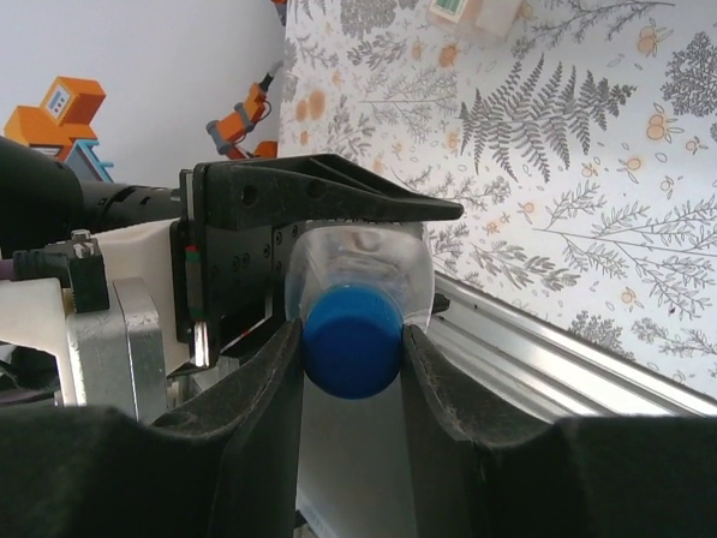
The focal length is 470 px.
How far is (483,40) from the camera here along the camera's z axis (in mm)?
424

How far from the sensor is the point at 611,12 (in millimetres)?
335

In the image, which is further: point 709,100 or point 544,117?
point 544,117

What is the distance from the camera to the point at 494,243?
436 mm

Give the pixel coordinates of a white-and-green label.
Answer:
(449, 1)

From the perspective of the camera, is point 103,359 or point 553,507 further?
point 103,359

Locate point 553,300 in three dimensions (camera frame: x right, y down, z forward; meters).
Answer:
(0.164, 0.027, 0.395)

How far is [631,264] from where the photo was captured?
342 millimetres

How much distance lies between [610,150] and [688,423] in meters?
0.365

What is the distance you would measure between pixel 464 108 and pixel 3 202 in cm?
38.2

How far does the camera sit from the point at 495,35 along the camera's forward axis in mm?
412

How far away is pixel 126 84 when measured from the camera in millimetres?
647

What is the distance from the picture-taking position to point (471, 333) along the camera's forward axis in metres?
0.471

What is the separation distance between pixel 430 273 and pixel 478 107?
299mm

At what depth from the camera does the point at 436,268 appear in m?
0.498

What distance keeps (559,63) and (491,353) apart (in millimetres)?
259

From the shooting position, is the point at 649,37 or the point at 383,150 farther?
the point at 383,150

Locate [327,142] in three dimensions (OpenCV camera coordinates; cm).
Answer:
(-4.2, -17.0, 63.4)
